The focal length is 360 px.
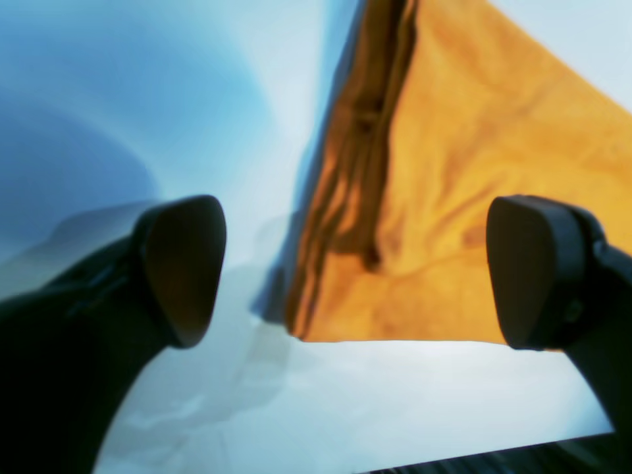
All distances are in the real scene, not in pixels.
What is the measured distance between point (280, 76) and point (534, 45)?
0.132m

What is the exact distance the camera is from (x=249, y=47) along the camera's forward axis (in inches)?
5.35

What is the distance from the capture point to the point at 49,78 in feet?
0.396

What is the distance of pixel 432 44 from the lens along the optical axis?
0.151 meters

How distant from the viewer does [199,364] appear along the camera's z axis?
0.150 metres

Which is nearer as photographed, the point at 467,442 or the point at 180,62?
the point at 180,62

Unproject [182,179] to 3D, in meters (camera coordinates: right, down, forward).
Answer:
(-0.047, -0.021, 0.136)

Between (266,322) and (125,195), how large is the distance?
0.234 ft

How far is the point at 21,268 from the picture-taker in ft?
0.414

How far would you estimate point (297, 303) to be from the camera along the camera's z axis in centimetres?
15.8

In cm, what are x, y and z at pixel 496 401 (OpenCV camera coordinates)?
(11.8, 10.8, 21.9)

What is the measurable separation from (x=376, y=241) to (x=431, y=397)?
10.8cm

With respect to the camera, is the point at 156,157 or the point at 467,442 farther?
the point at 467,442

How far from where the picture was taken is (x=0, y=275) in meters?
0.125

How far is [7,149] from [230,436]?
0.436 ft

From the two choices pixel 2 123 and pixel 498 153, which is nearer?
pixel 2 123

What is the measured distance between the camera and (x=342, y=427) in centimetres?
18.1

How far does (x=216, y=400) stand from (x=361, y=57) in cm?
15.4

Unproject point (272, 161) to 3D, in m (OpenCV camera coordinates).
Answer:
(-0.016, -0.030, 0.145)

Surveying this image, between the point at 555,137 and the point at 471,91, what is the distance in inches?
2.53

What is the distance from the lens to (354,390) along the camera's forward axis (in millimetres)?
179
